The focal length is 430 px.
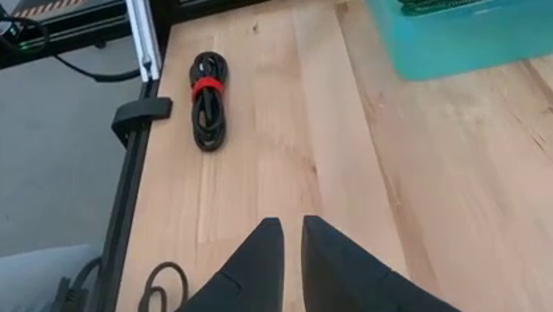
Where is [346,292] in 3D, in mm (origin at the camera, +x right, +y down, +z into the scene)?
(12, 23, 72)

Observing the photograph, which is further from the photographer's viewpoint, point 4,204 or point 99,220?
point 4,204

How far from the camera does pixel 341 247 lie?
87mm

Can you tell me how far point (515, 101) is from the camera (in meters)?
0.336

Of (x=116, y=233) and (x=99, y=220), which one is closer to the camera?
(x=116, y=233)

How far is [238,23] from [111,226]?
0.926ft

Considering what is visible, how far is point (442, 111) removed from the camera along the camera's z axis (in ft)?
1.130

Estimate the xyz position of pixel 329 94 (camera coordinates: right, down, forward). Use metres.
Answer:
(0.046, -0.054, 0.386)

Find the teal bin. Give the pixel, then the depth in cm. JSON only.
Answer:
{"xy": [507, 31], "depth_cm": 33.8}

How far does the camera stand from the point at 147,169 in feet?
1.218

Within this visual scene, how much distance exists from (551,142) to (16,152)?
6.295 ft

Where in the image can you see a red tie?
(207, 83)

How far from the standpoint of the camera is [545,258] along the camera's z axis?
9.96 inches

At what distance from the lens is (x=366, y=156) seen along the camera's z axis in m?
0.330

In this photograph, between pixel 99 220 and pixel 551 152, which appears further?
pixel 99 220

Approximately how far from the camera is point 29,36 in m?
0.561

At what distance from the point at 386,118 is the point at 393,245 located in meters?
0.115

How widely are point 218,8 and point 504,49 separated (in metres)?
0.322

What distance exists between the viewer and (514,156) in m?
0.303
